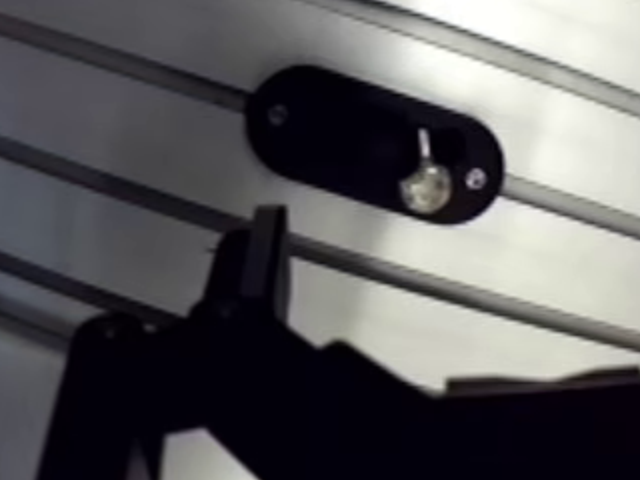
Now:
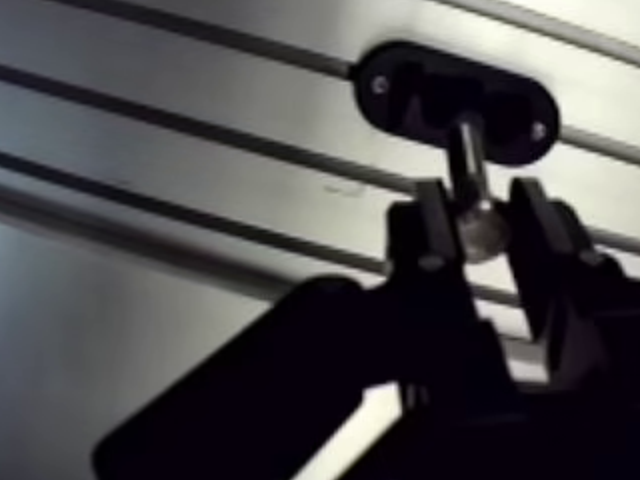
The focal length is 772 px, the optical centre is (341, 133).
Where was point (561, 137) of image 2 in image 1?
[504, 190]
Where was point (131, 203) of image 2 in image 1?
out of view
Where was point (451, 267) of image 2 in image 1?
on the gripper
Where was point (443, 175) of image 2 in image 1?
[357, 236]
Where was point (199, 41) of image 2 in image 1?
[68, 59]
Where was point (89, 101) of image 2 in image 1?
out of view
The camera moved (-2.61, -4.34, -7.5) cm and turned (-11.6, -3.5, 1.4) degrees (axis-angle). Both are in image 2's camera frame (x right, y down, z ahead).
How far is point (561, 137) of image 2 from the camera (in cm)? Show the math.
In image 1: (504, 190)
Lens distortion: too large to triangulate
Depth ≈ 38.7 cm
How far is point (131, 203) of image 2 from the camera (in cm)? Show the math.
In image 1: out of view, so can't triangulate
Depth ≈ 40.4 cm
